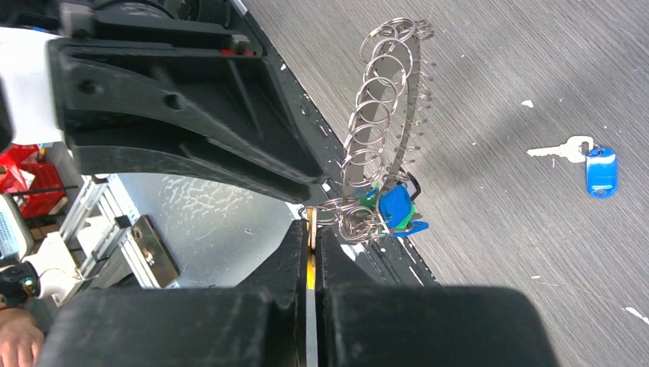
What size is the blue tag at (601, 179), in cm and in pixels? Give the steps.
Actual span ~ 5.0 cm
Edge pixels: (601, 147), (601, 198)
Span in the image = 198 - 147 = 51 px
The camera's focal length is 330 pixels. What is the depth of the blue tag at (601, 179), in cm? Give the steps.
Distance = focal length * actual span / span in the image = 330 * 5.0 / 51 = 32.4 cm
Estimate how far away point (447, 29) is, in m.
0.356
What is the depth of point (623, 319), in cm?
32.5
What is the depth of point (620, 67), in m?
0.294
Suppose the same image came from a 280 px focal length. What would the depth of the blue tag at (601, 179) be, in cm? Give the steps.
Distance = focal length * actual span / span in the image = 280 * 5.0 / 51 = 27.5 cm
